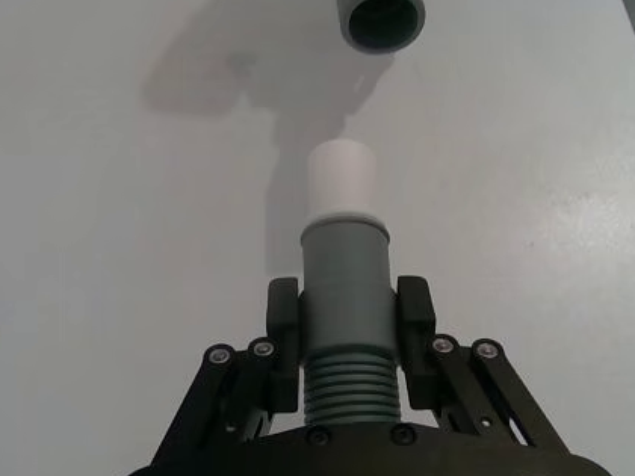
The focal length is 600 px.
> How far is point 564,401 to the elbow at 343,262? Report lengths in mm. Number only.
129
> Looking at this photo, what's the depth of the elbow at 343,262? Report lengths in mm. Number only.
155
> Say how far point 133,112 is from point 117,114. Report lengths in mm. Number only.
9
> I need to know which is nearer the camera, point 133,112 or point 508,281.
point 508,281
> How far does the camera sit from point 99,298? Report lengths in mm. Number only.
276
> Point 206,404 is how far from the camera? Report lengths in mm. Number only.
129
> Does point 564,401 or point 419,133 sit farther from the camera?
point 419,133
